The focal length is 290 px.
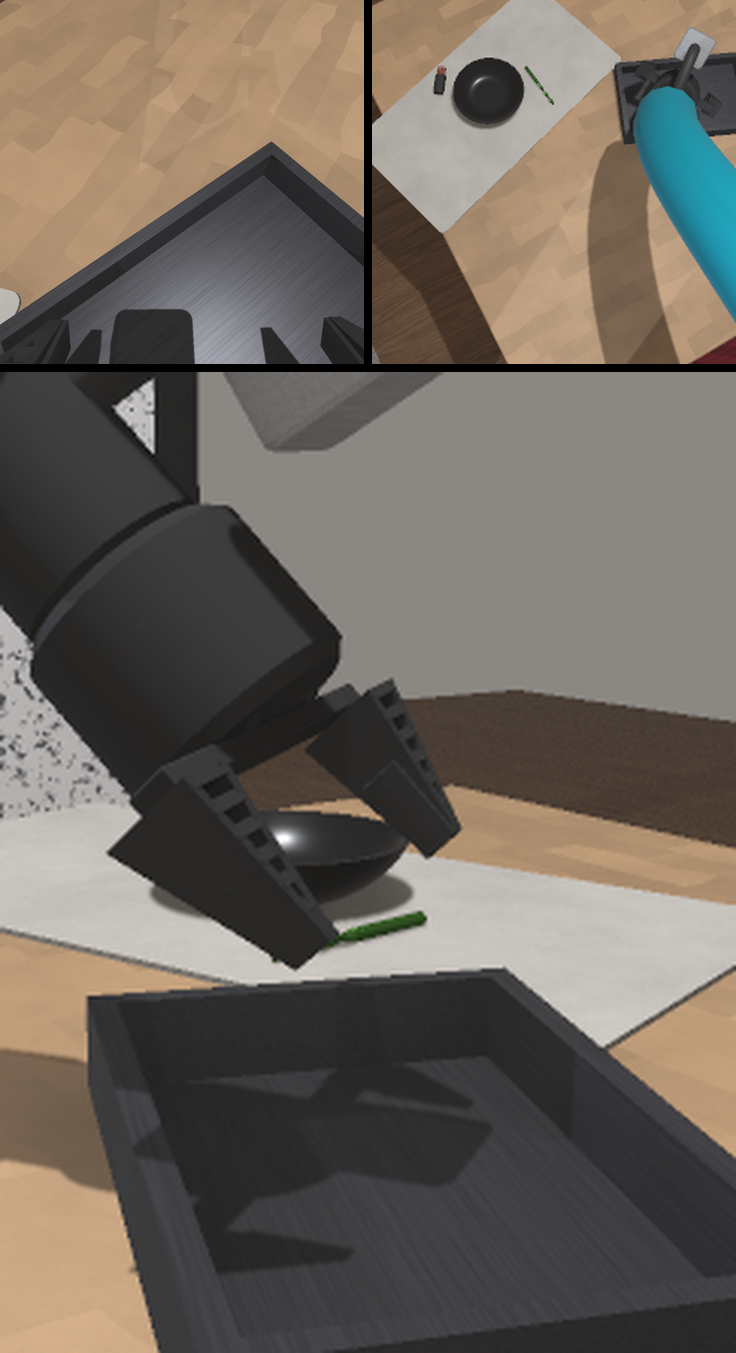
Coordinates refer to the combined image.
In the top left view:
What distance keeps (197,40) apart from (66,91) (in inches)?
5.62

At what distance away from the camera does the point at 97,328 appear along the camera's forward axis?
0.521ft

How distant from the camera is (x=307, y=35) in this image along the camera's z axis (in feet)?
0.992

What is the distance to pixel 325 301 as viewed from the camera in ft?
0.547

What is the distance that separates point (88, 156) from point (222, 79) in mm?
140

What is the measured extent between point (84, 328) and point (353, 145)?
8.90 inches

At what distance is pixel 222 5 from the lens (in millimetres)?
335

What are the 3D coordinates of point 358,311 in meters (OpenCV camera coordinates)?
(0.097, 0.072, 0.164)

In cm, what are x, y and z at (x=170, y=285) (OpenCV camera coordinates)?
(-0.7, 6.1, 17.1)

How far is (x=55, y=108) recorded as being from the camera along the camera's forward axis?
252 millimetres

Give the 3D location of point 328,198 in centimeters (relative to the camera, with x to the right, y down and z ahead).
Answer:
(8.5, 1.0, 17.3)

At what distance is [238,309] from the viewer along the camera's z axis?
0.164 metres

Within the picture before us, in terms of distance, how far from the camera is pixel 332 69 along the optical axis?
0.898 feet

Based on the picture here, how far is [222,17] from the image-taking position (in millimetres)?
323

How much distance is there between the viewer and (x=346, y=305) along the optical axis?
0.543 ft

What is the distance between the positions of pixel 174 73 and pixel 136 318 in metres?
0.213
